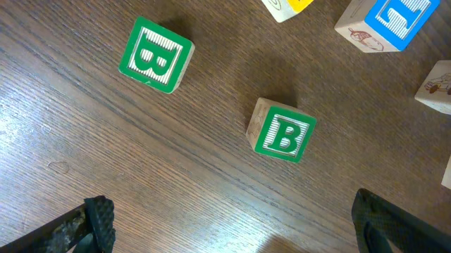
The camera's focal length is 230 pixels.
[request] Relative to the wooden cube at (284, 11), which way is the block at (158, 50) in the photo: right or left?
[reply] left
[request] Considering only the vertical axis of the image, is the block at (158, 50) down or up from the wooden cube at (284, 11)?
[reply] down
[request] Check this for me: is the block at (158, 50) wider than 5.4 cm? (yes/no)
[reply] No
